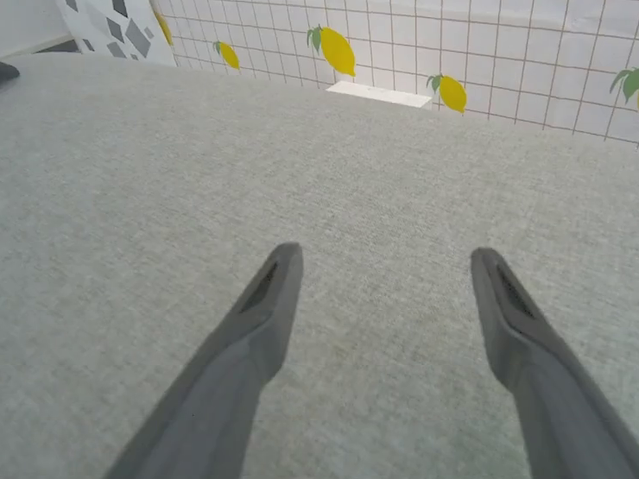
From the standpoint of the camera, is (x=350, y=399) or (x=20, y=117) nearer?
(x=350, y=399)

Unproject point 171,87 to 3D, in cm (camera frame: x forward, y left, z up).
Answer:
(33.4, 11.2, 11.6)

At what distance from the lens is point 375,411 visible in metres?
0.110

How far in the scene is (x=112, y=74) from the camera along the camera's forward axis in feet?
1.252

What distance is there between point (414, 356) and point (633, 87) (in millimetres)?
629

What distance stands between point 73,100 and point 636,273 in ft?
1.224

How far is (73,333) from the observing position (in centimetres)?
14.6

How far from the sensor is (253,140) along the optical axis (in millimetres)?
244

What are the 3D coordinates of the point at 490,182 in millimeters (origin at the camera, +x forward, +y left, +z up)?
(184, -77, 26)

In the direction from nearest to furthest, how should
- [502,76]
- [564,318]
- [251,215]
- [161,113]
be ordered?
[564,318]
[251,215]
[161,113]
[502,76]

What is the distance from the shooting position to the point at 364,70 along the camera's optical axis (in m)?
0.808

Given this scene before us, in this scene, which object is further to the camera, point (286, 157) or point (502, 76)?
point (502, 76)

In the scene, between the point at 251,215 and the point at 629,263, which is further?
the point at 251,215

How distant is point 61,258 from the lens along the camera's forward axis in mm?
177

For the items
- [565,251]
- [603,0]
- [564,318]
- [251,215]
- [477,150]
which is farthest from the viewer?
[603,0]

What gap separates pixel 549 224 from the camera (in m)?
0.157

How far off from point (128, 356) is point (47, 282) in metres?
0.057

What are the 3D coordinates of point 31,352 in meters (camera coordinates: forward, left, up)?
(0.142, 0.089, -0.035)

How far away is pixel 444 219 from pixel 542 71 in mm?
576

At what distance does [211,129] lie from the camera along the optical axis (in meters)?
0.262

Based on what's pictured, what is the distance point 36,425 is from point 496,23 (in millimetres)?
700

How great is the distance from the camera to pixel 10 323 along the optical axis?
154mm

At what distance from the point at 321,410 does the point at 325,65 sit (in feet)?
2.789
